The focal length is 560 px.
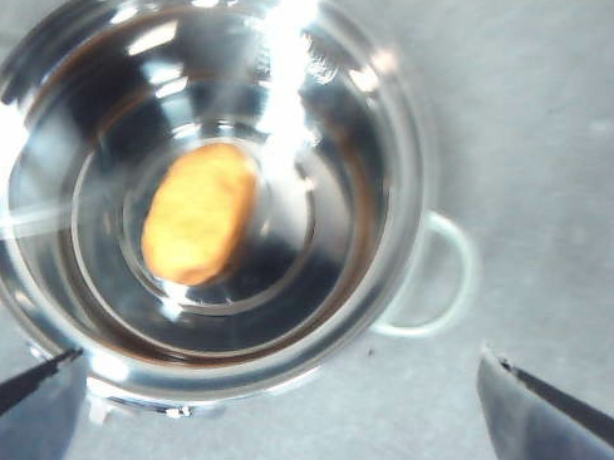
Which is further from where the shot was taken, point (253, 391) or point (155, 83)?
point (155, 83)

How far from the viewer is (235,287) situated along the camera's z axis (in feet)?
1.257

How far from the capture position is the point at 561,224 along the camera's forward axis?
449 mm

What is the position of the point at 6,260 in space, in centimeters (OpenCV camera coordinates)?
(-15.4, 1.6, 28.8)

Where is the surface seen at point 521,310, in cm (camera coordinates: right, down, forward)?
(16.3, 6.1, 43.2)

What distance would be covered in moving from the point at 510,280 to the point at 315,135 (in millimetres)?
191

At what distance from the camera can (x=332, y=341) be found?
0.951 feet

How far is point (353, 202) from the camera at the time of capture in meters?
0.370

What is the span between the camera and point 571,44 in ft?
1.592

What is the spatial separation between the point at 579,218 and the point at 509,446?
0.390 meters

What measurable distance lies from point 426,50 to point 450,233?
0.217m

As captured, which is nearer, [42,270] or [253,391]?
[253,391]

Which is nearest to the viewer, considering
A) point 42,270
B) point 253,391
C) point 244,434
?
point 253,391

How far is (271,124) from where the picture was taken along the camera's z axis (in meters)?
0.378

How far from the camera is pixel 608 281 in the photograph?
442 millimetres

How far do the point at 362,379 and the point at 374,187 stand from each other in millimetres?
156

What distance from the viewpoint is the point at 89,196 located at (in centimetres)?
37.5

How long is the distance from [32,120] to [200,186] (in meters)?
0.098

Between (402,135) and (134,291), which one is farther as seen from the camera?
(134,291)

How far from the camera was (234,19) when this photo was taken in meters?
0.336

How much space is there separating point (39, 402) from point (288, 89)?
0.961 ft

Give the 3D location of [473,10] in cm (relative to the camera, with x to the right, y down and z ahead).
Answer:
(13.9, -18.3, 48.7)

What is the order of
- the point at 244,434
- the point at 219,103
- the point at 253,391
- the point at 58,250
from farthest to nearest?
the point at 244,434 > the point at 219,103 > the point at 58,250 > the point at 253,391
